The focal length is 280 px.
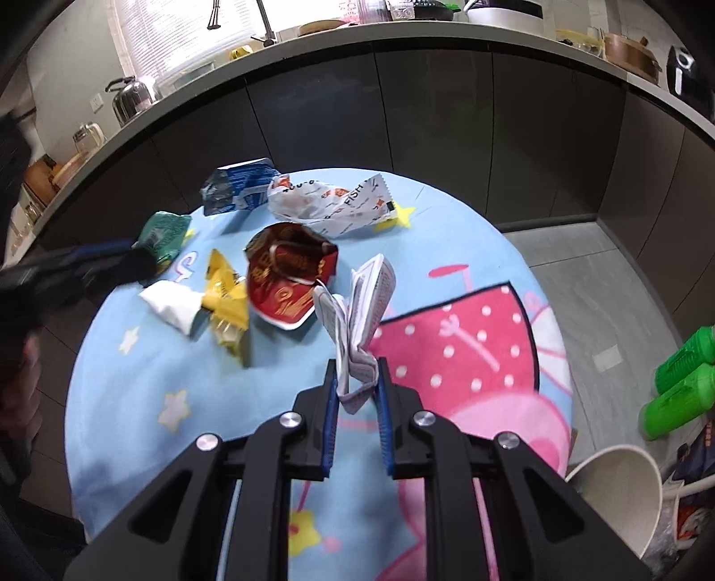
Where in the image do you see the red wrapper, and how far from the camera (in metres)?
(285, 276), 0.215 metres

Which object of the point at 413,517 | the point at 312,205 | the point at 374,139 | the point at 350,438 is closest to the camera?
the point at 413,517

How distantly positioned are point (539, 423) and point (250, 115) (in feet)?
2.717

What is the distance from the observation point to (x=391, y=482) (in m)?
0.123

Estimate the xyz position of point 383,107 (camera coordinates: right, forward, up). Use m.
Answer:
(0.066, 0.610, 0.512)

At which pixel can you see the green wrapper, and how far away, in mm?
(163,232), 290 mm

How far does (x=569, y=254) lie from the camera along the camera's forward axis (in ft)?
2.856

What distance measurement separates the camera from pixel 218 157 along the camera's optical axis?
2.152 ft

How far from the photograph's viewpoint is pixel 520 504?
42 mm

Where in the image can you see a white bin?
(621, 491)

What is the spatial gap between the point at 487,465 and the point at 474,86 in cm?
85.7

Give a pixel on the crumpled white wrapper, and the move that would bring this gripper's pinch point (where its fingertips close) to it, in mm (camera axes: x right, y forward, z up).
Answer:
(364, 308), offset (2, -4, 32)

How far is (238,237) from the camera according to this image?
29.6 cm

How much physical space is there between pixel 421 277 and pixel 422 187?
0.135 metres

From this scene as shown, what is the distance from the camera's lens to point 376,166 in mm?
755

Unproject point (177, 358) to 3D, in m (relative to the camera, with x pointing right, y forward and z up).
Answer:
(-0.162, 0.203, -0.055)

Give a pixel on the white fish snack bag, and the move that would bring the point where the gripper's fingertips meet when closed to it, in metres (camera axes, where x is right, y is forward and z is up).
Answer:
[331,206], offset (-0.025, 0.104, 0.117)

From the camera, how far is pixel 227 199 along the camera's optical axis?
27.4cm

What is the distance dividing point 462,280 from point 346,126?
65.0 centimetres

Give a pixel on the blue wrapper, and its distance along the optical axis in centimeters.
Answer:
(237, 187), 27.1 centimeters

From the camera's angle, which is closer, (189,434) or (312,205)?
(189,434)

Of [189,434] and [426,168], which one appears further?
[426,168]

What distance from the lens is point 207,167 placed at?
0.671 metres
